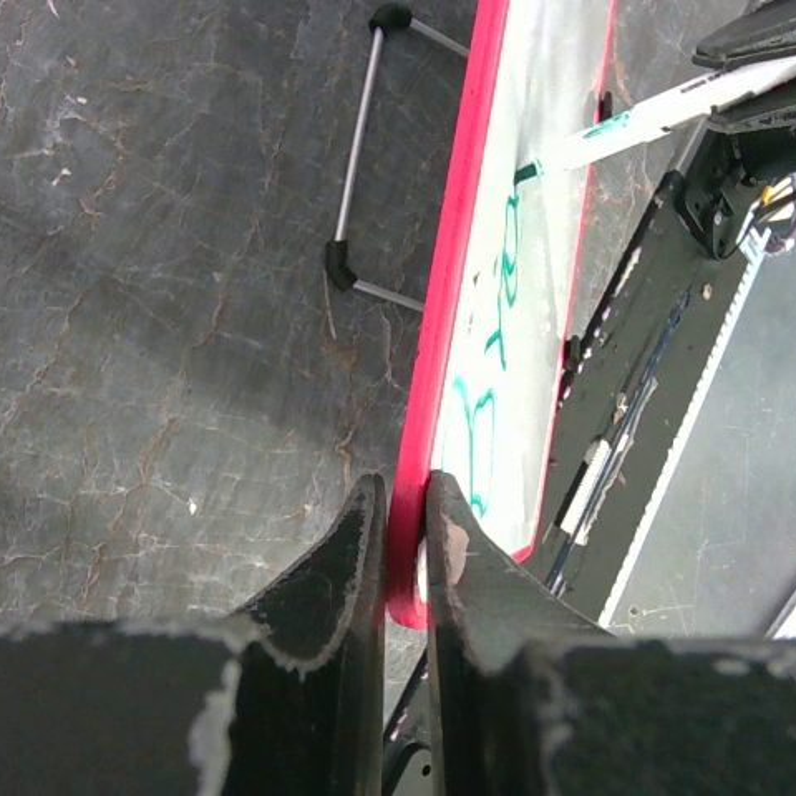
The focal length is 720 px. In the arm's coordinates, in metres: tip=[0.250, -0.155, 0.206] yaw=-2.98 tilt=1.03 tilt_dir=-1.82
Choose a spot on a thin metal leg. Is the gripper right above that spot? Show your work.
Thin metal leg: pixel (377, 40)
Spot straight below the gripper: (159, 451)
Error right in the picture ≈ 0.112 m
Error up in the picture ≈ 0.214 m
Picture right, in the arm's axes = (cos(yaw), sin(yaw)) = (cos(-2.98), sin(-2.98)) = (-0.987, -0.161)
Picture up, in the arm's axes = (-sin(yaw), cos(yaw)) = (0.161, -0.987)
Move = error right · picture right + error up · picture up = 0.112 · (-0.987, -0.161) + 0.214 · (0.161, -0.987) = (-0.076, -0.229) m
Target = tip + move = (0.250, -0.155) + (-0.076, -0.229) = (0.174, -0.384) m
Length of the move = √((-0.076)² + (-0.229)²) = 0.241 m
Lined up (within 0.02 m)? 0.241 ≥ 0.02, so no
